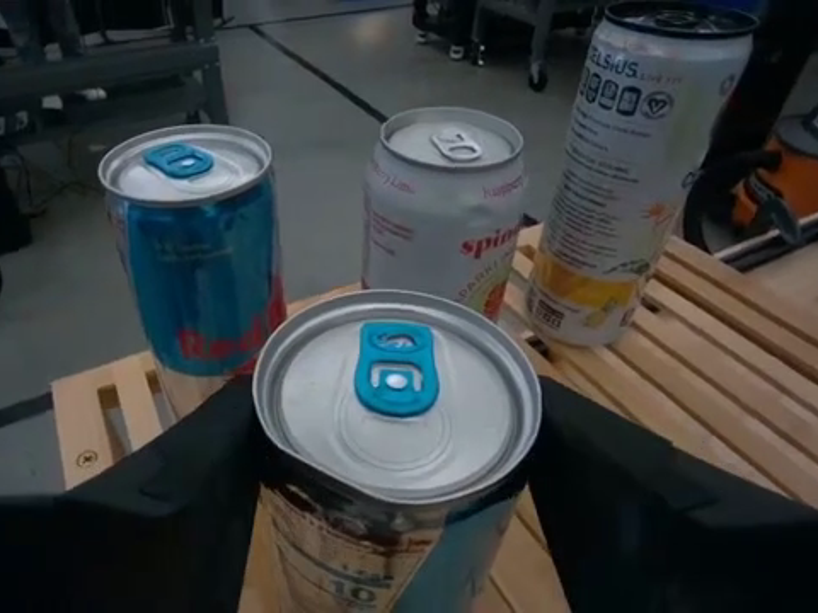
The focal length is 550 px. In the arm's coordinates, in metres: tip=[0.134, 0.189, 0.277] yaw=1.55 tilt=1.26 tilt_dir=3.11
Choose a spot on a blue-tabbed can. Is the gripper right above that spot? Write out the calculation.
Blue-tabbed can: at (394, 446)
Spot straight below the gripper: (400, 407)
Offset right in the picture ≈ -0.003 m
Offset up in the picture ≈ -0.020 m
Picture right, in the arm's axes = (cos(yaw), sin(yaw)) = (cos(1.55), sin(1.55)) = (0.021, 1.000)
Picture up, in the arm's axes = (-sin(yaw), cos(yaw)) = (-1.000, 0.021)
Move = offset right × picture right + offset up × picture up = -0.003 × (0.021, 1.000) + (-0.020) × (-1.000, 0.021) = (0.020, -0.003) m
Goal = tip + move = (0.134, 0.189) + (0.020, -0.003) = (0.154, 0.186) m
Length of the move = √(0.020² + (-0.003)²) = 0.02022 m
Lined up (within 0.02 m)? 0.02022 ≥ 0.02, so no
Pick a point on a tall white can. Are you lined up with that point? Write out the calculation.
Tall white can: at (634, 167)
Spot straight below the gripper: (400, 407)
Offset right in the picture ≈ 0.106 m
Offset up in the picture ≈ 0.135 m
Picture right, in the arm's axes = (cos(yaw), sin(yaw)) = (cos(1.55), sin(1.55)) = (0.021, 1.000)
Picture up, in the arm's axes = (-sin(yaw), cos(yaw)) = (-1.000, 0.021)
Move = offset right × picture right + offset up × picture up = 0.106 × (0.021, 1.000) + 0.135 × (-1.000, 0.021) = (-0.133, 0.109) m
Goal = tip + move = (0.134, 0.189) + (-0.133, 0.109) = (0.001, 0.298) m
Length of the move = √((-0.133)² + 0.109²) = 0.172 m
Lined up (within 0.02 m)? 0.172 ≥ 0.02, so no
